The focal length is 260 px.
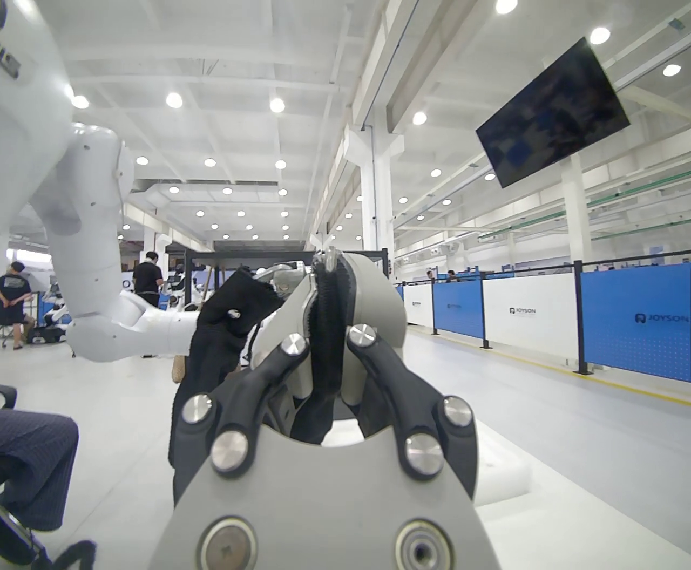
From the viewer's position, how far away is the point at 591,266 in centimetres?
268.0

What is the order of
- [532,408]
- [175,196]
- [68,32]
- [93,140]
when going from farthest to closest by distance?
[175,196], [68,32], [532,408], [93,140]

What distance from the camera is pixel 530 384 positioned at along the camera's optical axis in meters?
2.416

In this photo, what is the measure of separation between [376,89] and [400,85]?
1.555 feet

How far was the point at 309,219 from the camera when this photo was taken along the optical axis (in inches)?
250.98

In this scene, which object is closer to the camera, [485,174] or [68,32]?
[68,32]

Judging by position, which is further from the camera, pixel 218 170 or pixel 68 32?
pixel 218 170

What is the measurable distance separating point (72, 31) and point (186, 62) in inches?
44.70

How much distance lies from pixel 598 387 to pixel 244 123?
534.5cm

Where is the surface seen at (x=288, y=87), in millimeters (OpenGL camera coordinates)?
(-556, 2429, -3206)

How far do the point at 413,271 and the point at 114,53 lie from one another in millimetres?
5731

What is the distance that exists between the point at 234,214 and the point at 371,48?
4474mm

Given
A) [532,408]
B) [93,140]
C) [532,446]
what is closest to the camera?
[93,140]

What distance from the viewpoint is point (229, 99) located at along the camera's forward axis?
3396mm

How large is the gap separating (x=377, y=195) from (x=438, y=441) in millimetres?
3760

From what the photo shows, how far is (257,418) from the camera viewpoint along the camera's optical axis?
68 mm

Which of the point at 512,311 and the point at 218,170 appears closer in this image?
the point at 512,311

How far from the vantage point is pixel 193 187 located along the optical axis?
536.1cm

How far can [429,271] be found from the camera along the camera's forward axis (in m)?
4.995

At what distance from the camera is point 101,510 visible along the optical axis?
0.983 metres

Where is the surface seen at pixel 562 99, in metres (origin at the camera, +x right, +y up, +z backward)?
(2.150, 1.665, -2.161)

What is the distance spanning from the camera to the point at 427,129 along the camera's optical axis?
382.0 centimetres

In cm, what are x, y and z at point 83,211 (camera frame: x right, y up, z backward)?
(-31.1, 8.4, -31.5)
